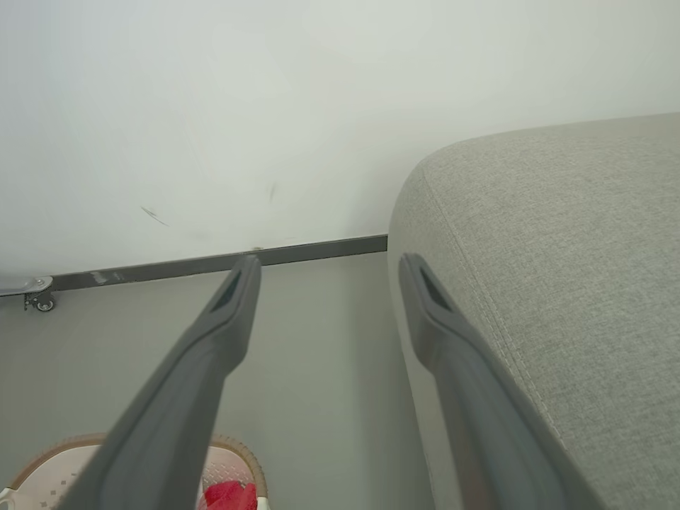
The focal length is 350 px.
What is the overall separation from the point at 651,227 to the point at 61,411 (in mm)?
807

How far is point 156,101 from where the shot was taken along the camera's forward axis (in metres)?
0.557

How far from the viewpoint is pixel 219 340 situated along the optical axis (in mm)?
77

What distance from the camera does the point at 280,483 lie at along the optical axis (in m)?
0.465

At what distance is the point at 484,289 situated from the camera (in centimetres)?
24.6

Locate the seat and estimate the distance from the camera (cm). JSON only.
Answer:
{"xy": [601, 269], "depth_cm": 21.7}

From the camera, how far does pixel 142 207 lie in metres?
0.686

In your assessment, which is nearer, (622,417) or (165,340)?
(622,417)

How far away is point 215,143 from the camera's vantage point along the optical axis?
2.004 feet

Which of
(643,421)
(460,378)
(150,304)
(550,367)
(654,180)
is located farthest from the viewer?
(150,304)

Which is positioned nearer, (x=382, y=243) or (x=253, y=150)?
(x=253, y=150)

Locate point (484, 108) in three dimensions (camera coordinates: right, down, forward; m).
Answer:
(0.239, -0.244, 0.598)

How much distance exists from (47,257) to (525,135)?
94.3cm

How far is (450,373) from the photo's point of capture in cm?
7.2

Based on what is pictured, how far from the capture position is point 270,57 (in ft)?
1.724

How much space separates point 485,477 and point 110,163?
0.749 meters

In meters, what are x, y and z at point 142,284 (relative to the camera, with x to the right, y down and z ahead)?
(-0.466, 0.070, 0.797)

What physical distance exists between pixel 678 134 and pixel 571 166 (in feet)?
0.363
